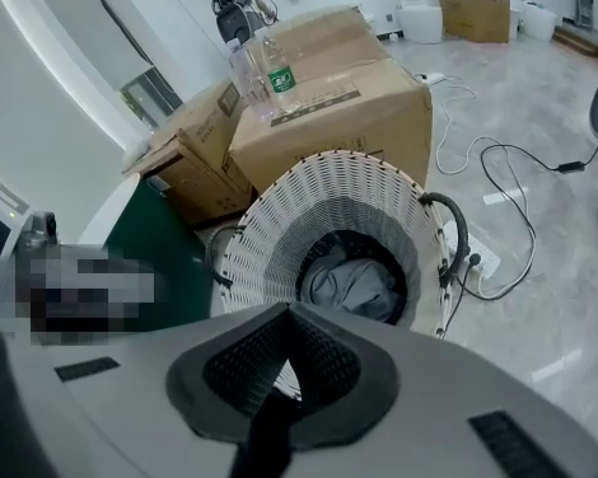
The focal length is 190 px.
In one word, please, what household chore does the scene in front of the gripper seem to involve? Laundry
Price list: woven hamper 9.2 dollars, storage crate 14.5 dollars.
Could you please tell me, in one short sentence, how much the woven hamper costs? The woven hamper costs 9.2 dollars.
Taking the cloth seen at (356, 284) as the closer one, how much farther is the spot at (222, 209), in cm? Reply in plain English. Around 44.3 centimetres, I think.
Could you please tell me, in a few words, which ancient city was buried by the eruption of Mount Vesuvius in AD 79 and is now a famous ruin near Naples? The city of Pompeii
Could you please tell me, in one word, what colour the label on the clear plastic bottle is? Green
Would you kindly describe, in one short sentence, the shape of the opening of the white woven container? The opening is round.
